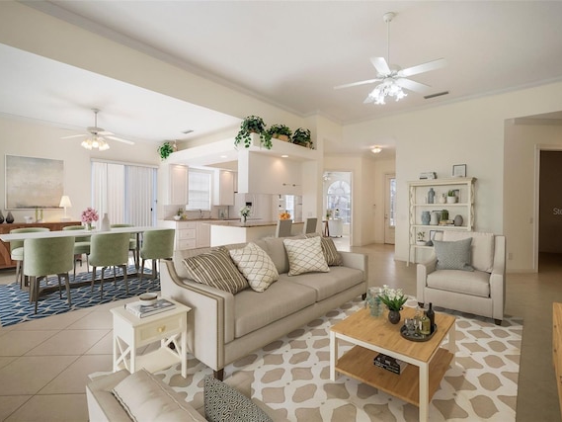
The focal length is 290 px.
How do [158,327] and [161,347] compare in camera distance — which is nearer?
[158,327]

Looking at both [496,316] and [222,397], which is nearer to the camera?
[222,397]

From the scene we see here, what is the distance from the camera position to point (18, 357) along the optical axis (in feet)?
7.80

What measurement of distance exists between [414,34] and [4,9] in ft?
14.4

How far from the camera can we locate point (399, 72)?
307 centimetres

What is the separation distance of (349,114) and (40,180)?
21.6 ft

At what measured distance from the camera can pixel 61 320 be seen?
3.12 metres

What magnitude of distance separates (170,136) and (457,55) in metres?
5.95

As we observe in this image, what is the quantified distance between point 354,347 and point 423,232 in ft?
14.4

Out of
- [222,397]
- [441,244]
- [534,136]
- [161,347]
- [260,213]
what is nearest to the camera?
[222,397]

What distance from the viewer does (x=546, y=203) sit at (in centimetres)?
791

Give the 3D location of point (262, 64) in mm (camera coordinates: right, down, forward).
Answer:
(-283, -2158, 4275)

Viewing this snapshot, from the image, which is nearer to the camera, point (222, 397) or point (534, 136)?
point (222, 397)

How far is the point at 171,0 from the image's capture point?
9.50 ft

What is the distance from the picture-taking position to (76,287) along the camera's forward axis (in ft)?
14.0

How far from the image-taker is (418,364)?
1.72 meters

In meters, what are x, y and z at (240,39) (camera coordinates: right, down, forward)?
(-0.51, -2.14, 3.60)

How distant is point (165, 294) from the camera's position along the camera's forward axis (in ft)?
8.34

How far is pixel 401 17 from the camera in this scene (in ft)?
10.6

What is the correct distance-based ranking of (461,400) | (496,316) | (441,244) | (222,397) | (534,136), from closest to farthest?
1. (222,397)
2. (461,400)
3. (496,316)
4. (441,244)
5. (534,136)

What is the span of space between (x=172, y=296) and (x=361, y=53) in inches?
150

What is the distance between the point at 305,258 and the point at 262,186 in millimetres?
2671

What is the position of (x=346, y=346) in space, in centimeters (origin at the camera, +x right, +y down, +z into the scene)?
(59, 123, 265)
